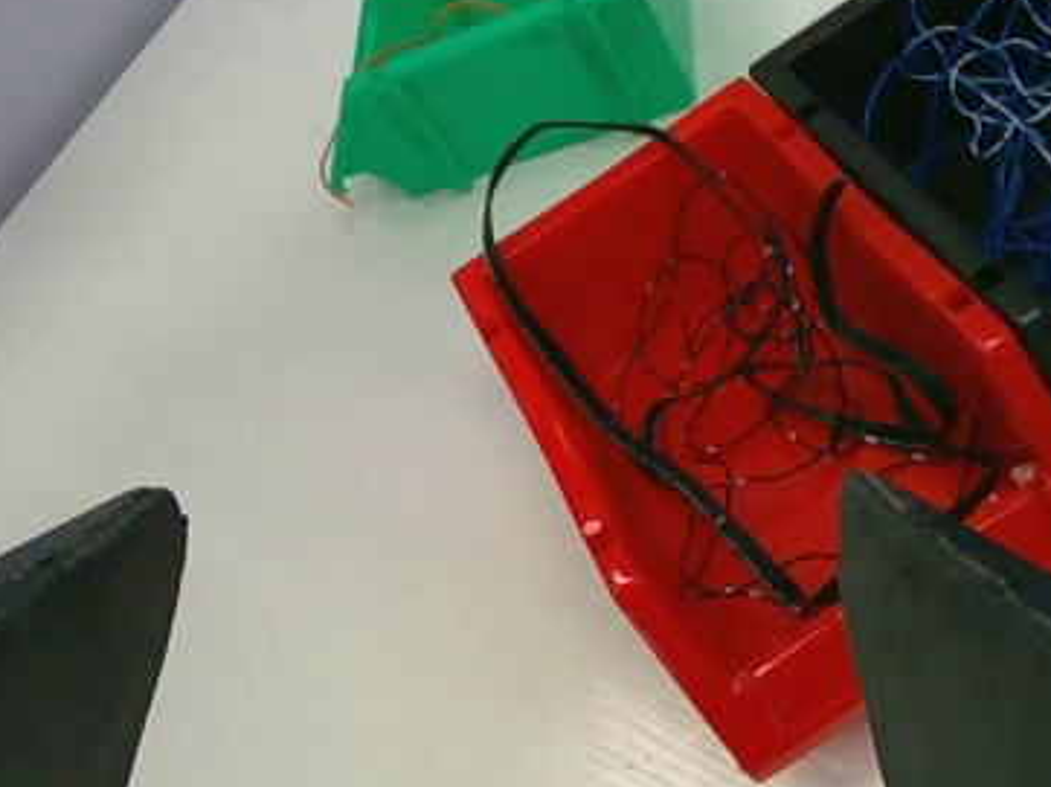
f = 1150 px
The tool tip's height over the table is 22 cm.
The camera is 33 cm above the table.
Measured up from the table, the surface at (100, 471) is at 0 cm.
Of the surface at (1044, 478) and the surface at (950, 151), the surface at (950, 151) is lower.
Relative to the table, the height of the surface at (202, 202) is 0 cm.
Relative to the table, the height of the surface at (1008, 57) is 5 cm.
